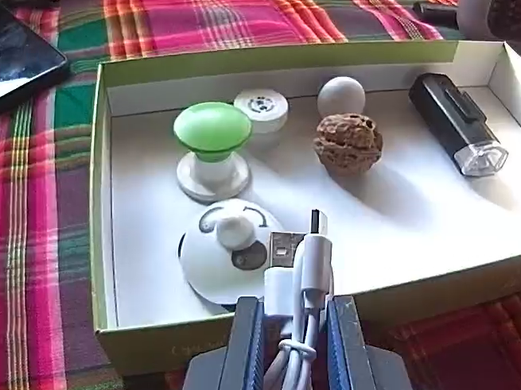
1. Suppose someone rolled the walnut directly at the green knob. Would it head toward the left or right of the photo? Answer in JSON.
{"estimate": "left"}
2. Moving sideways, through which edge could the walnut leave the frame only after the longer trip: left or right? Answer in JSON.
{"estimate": "left"}
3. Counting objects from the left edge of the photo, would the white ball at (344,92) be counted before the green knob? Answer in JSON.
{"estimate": "no"}
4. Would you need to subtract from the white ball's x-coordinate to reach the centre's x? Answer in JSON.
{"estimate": "yes"}
